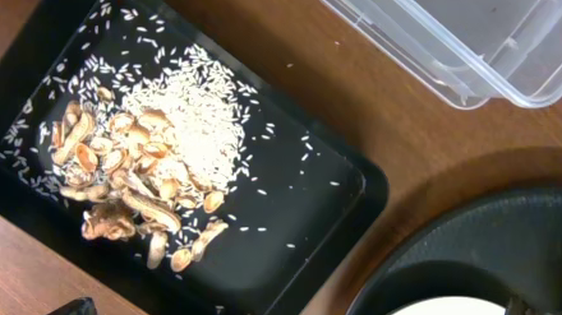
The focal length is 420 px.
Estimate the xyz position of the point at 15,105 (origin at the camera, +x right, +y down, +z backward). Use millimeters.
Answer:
(-196, -39, -319)

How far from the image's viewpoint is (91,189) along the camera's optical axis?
0.33 meters

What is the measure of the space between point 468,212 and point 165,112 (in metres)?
0.26

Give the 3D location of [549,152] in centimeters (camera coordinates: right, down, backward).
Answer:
(22.6, -0.4, -33.5)

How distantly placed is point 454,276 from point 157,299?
0.24 m

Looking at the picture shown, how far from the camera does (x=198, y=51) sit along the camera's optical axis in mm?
324

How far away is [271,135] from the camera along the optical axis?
13.02 inches

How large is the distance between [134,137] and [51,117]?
64mm

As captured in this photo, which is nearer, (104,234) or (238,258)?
(104,234)

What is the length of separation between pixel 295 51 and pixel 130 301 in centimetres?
22.8

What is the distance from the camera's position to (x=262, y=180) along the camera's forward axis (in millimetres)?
335

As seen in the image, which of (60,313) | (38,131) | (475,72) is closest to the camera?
(60,313)

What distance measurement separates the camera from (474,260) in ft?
1.11

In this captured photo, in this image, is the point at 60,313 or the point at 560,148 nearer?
the point at 60,313

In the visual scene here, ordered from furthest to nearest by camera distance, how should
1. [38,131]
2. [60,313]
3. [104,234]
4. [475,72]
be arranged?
[38,131]
[104,234]
[475,72]
[60,313]

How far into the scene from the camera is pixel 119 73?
32.5 centimetres

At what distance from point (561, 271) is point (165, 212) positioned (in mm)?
338

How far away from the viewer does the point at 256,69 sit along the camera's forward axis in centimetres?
32.8

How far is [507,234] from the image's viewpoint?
1.104ft

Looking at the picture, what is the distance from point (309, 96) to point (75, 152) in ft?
0.61

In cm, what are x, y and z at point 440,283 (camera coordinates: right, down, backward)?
(13.5, 10.7, -34.0)

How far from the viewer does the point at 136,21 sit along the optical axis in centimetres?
32.2

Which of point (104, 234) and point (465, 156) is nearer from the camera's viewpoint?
point (104, 234)
